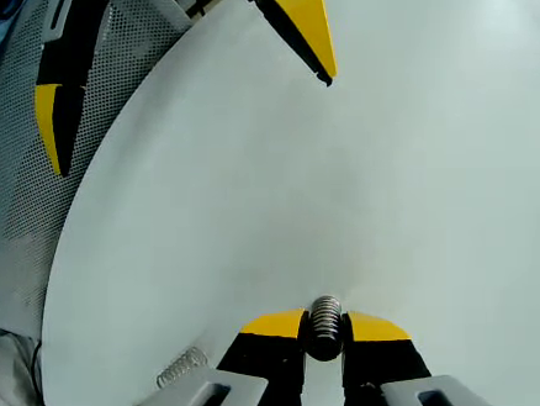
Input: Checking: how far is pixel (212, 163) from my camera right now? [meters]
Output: 0.169 meters.
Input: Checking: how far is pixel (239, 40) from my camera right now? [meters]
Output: 0.181 meters.
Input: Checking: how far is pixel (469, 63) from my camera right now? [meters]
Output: 0.140 meters.
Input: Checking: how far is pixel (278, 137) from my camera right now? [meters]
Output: 0.162 meters.
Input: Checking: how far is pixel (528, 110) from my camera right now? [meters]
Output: 0.123 meters.
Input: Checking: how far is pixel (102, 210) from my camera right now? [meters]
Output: 0.186 meters.
